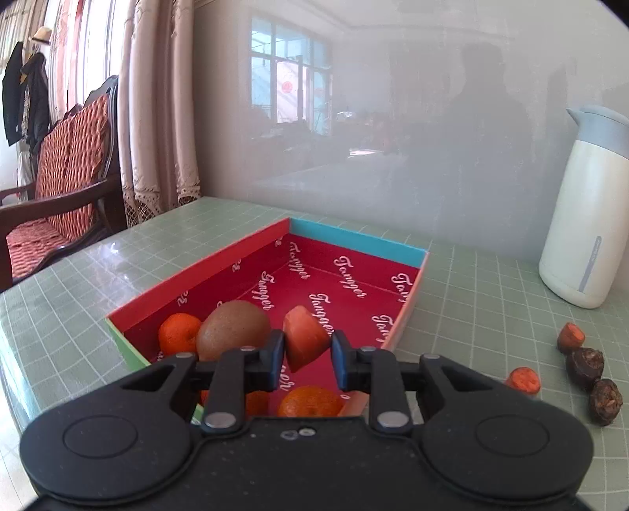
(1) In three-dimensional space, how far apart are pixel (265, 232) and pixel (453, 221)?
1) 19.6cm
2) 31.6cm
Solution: 2) 31.6cm
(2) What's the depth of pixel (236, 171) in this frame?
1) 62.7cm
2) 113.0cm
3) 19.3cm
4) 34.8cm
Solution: 1) 62.7cm
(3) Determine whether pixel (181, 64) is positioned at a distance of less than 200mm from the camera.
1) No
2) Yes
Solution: 1) No
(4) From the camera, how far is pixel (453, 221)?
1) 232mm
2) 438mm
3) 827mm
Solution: 2) 438mm
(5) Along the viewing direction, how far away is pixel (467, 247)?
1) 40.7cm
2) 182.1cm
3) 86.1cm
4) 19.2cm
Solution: 1) 40.7cm
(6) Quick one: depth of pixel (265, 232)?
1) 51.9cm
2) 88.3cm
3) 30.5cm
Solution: 3) 30.5cm
